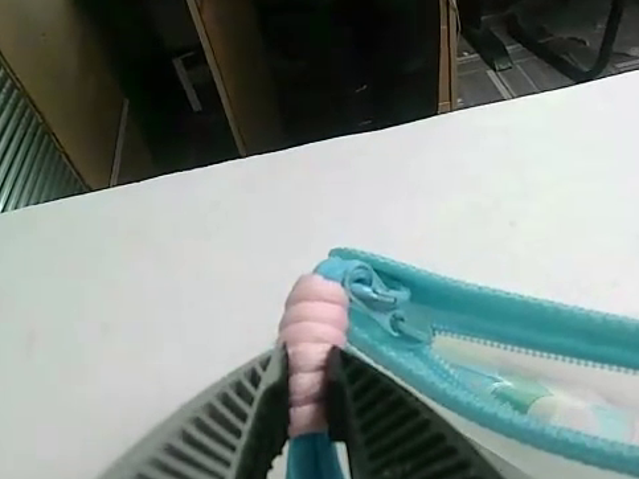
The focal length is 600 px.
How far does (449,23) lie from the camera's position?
4.473 feet

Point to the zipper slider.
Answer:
(371, 285)

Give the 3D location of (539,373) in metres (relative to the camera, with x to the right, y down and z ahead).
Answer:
(0.126, 0.077, 0.340)

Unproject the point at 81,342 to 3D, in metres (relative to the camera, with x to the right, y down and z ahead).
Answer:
(-0.167, 0.072, 0.424)

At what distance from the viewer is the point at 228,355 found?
15.42 inches

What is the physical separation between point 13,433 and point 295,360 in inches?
12.73

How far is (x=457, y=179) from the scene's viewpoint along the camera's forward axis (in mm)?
475

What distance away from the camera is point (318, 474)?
0.124 meters

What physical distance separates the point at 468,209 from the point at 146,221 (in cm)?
26.5

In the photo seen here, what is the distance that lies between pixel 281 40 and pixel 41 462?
1.106m

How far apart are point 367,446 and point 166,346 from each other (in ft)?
1.089

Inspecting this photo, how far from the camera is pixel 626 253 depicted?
1.288 ft

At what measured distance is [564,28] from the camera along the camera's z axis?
6.630 ft

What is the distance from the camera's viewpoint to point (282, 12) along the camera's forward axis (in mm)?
1266

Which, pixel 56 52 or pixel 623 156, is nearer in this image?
pixel 623 156

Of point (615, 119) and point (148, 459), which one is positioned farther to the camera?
point (615, 119)

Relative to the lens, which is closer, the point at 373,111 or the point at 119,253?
the point at 119,253

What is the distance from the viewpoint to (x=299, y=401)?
128 mm
